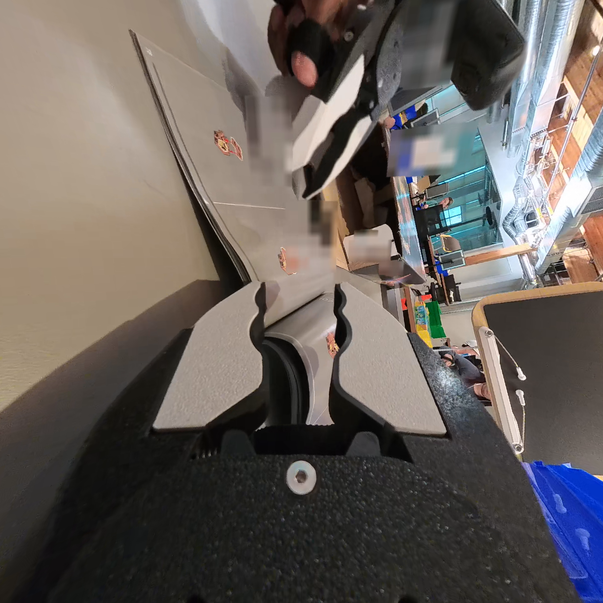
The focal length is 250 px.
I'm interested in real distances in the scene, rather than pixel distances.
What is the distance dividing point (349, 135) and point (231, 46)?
0.127 m

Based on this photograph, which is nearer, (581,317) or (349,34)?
(349,34)

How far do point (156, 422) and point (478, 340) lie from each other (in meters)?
0.566

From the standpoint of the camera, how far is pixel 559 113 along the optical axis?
15.159ft

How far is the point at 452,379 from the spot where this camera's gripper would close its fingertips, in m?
0.088

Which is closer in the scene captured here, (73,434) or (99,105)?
(73,434)

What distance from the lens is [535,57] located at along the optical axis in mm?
4161

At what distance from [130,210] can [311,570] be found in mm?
144

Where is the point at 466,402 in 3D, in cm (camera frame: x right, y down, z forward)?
(4.6, 2.8, 7.0)

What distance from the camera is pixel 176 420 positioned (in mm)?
63

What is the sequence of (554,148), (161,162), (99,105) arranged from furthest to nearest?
(554,148) → (161,162) → (99,105)

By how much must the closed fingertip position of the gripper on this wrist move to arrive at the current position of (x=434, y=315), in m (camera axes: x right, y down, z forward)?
(1.013, 0.117, 1.781)

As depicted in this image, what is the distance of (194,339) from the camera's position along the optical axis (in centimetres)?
8.8

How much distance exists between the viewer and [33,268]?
0.289ft

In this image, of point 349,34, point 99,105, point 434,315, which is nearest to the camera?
point 99,105

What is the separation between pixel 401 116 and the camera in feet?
8.744

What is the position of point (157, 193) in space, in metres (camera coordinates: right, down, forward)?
(-0.076, -0.057, 0.133)

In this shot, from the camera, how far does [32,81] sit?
0.322 ft

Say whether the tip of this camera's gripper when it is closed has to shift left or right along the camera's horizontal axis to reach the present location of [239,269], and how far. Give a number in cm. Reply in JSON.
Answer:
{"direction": "left", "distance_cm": 3.7}

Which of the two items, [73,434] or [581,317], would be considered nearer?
[73,434]

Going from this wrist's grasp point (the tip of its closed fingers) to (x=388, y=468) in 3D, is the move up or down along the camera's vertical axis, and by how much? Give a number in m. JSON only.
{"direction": "down", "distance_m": 0.043}

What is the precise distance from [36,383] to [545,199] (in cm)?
723.0

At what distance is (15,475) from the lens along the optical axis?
0.076 meters

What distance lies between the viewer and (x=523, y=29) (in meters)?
4.036

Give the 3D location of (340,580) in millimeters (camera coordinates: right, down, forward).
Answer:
(6, 42, 38)

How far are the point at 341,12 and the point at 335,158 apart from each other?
0.092 meters

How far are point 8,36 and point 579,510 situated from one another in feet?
1.451
